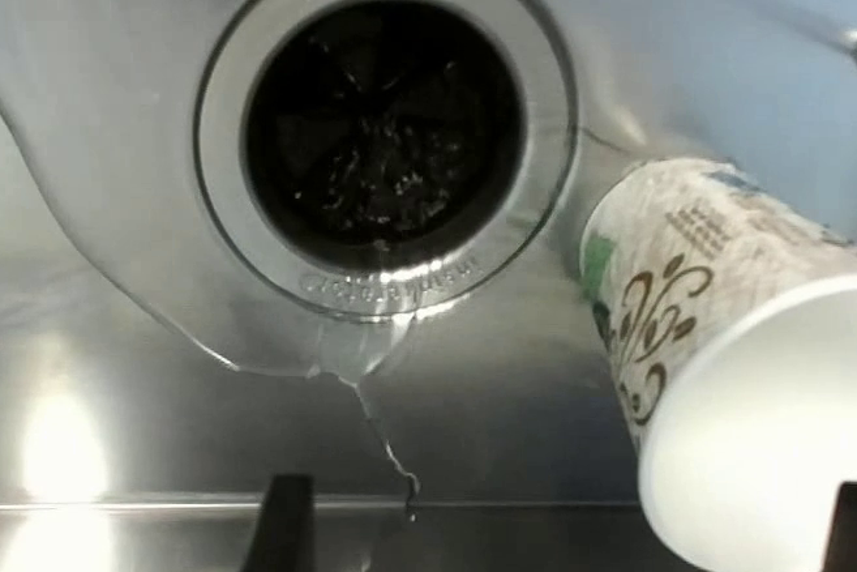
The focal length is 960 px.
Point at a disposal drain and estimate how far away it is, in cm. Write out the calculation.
Location: (384, 124)
Endpoints: (255, 0), (511, 257)
Apparent span = √((511 − 255)² + (257 − 0)²) = 363 px
Actual span ≈ 11.5 cm
Depth = focal length × actual span / apparent span = 960 × 11.5 / 363 = 30.4 cm
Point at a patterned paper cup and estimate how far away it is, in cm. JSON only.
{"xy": [806, 363], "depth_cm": 22.4}
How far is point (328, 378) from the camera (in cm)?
34.0
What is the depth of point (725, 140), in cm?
31.2
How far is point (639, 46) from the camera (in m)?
0.292
